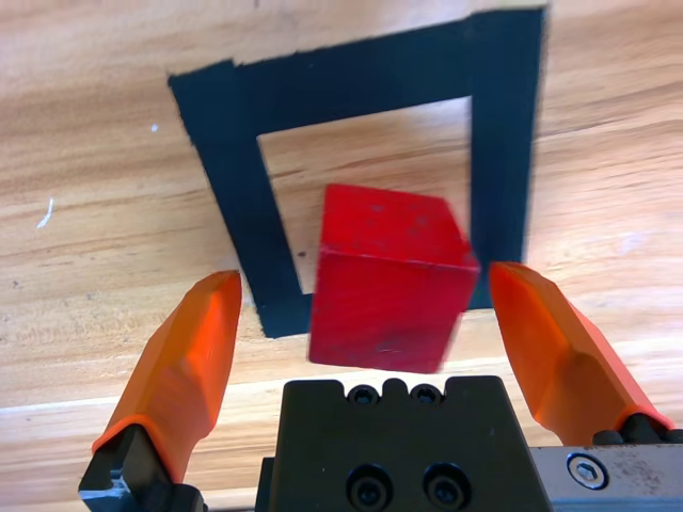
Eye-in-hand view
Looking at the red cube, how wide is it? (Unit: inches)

1.6 in

